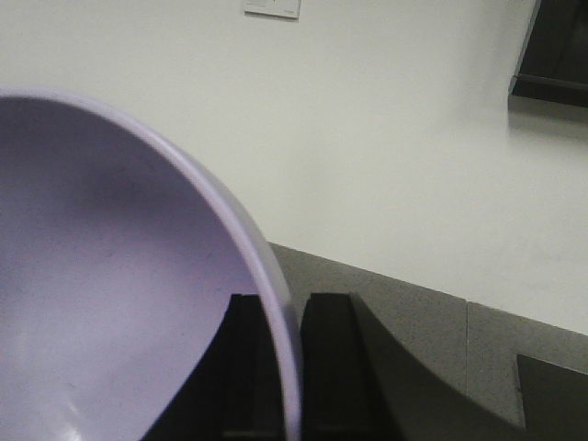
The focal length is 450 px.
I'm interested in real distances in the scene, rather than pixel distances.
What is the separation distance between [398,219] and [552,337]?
0.258 metres

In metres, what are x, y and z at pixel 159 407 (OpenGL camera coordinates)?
(-0.044, -0.065, -0.149)

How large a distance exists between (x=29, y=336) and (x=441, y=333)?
0.539 m

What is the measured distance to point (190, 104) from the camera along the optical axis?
74.9 centimetres

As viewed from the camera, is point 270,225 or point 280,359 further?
point 270,225

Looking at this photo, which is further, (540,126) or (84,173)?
(540,126)

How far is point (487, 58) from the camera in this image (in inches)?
23.00

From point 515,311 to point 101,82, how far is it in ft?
2.501

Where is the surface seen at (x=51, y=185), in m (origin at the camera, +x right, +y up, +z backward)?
(-0.075, 0.006, -0.141)

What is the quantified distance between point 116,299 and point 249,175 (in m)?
0.601

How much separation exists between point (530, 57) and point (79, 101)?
0.526 m

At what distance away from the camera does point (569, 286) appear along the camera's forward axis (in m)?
0.632

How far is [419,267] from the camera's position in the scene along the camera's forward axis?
2.292 feet

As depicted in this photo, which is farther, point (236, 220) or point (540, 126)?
point (540, 126)

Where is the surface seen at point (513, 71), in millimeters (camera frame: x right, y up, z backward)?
(272, 169, -579)

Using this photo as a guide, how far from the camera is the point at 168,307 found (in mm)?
153

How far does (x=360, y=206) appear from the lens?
70.1 cm

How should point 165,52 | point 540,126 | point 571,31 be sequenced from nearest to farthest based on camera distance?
point 571,31, point 540,126, point 165,52

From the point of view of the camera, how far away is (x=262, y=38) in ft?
2.217

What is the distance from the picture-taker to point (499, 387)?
52.2cm

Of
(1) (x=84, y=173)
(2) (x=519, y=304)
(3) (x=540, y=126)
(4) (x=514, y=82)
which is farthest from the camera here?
(2) (x=519, y=304)

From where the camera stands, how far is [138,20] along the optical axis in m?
0.736

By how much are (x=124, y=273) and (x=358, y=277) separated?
58.0 centimetres
